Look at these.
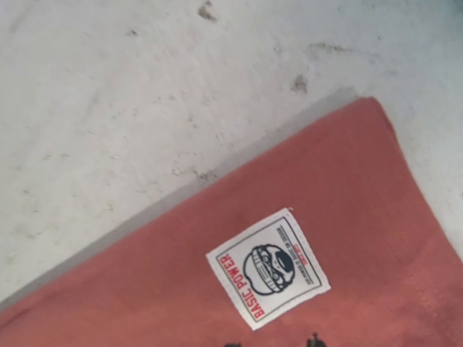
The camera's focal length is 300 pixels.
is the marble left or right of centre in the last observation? left
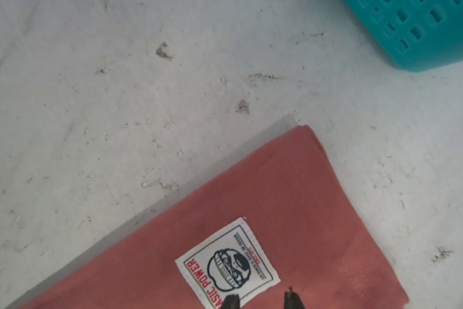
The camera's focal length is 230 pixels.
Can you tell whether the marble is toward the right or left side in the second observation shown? left
